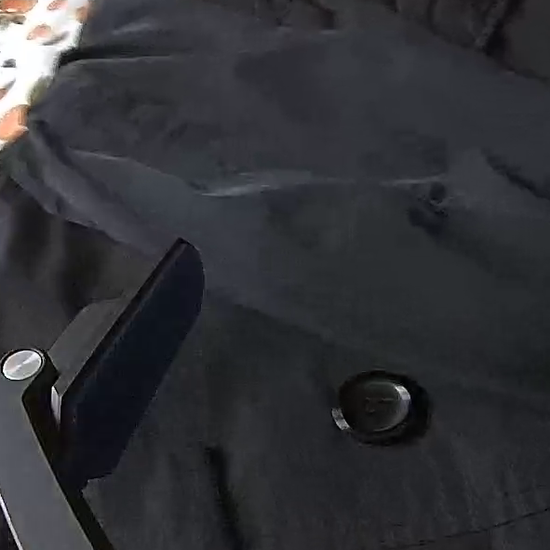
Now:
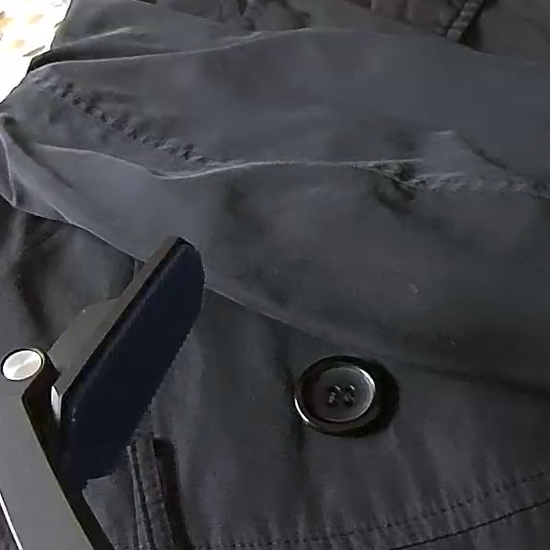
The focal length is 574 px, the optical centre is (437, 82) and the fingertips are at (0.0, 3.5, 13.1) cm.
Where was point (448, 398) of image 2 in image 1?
[474, 412]
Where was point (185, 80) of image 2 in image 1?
[217, 84]
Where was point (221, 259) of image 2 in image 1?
[259, 275]
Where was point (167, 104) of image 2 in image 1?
[201, 110]
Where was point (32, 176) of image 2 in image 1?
[69, 184]
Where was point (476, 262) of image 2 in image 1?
[501, 287]
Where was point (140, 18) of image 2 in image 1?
[167, 11]
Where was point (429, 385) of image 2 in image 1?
[458, 400]
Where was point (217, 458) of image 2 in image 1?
[266, 464]
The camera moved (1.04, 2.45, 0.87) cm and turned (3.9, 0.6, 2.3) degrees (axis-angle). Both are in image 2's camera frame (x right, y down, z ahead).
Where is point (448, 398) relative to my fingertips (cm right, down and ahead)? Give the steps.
Match in image 1: (474, 412)
Lens distortion: too large to triangulate
Estimated depth ~ 13.6 cm
Right of the camera ~ 0.3 cm
Down from the camera ~ 8.4 cm
Offset = (right, down, depth) - fingertips = (0.3, 8.4, 13.6) - (0.0, 3.5, 13.1) = (0.3, 4.9, 0.5) cm
Would the fingertips close on that exact spot? no
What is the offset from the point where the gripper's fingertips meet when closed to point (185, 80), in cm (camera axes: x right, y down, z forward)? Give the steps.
Match in image 1: (217, 84)
Lens distortion: noticeable, but triangulation still works here
Without the rotation = (217, 84) rotated by (-3.9, -0.6, -2.3) degrees = (210, 132)
Shift in y = 132 - 80 = 52 px
Pixels from centre = 132 - 82 = 50 px
Depth = (focal length * move down - pixels from centre * move ahead) / shift = (574 * 2.45 - 50 * 0.87) / 52 = (1406.3 - 43.5) / 52 = 1362.8 / 52 = 26.2 cm
Right of the camera ~ -12.4 cm
Down from the camera ~ -0.1 cm
Offset = (right, down, depth) - fingertips = (-12.4, -0.1, 26.2) - (0.0, 3.5, 13.1) = (-12.4, -3.6, 13.1) cm
Would the fingertips close on that exact spot? no
